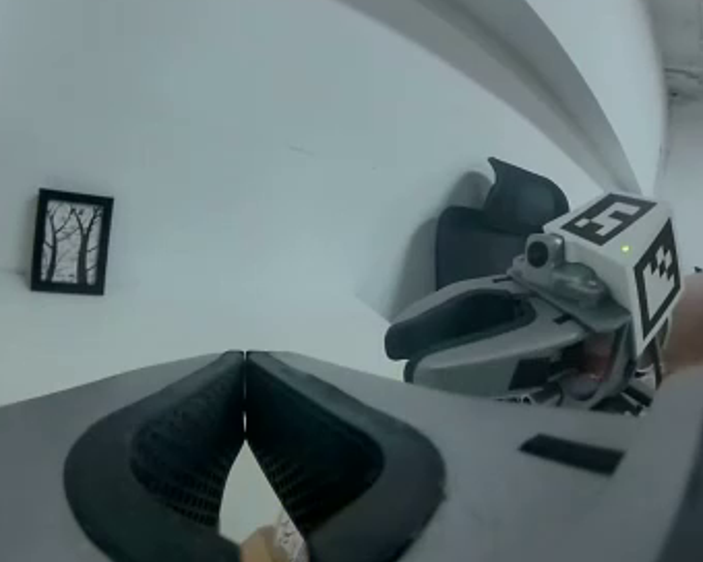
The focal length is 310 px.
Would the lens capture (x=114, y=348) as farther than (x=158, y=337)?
No

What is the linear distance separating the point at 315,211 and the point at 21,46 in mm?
557

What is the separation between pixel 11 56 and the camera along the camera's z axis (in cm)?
17.0

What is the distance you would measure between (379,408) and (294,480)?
0.039 meters

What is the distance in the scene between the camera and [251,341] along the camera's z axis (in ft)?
1.448

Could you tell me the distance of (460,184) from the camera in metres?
0.812

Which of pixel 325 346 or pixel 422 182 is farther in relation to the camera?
pixel 422 182

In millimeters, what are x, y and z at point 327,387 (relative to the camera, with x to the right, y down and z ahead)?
(-6, 31, 93)

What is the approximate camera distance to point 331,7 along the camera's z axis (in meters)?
0.420

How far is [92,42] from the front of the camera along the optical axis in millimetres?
233

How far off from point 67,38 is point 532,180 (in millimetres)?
1072

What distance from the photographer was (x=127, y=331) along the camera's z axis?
0.342 metres

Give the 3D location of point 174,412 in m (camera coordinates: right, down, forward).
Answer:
(-0.040, 0.034, 0.068)

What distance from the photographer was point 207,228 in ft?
1.511

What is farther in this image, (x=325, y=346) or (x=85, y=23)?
(x=325, y=346)

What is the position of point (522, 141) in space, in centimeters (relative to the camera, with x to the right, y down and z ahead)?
(57.4, -40.8, 95.1)

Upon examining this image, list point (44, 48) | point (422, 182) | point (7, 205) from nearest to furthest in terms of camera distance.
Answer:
point (44, 48) → point (7, 205) → point (422, 182)

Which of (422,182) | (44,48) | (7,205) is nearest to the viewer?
(44,48)

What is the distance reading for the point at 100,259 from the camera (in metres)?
0.354

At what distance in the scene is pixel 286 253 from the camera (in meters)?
0.574

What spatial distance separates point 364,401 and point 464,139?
2.710 ft

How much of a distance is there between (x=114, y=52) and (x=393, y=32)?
526mm

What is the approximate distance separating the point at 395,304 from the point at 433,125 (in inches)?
17.37
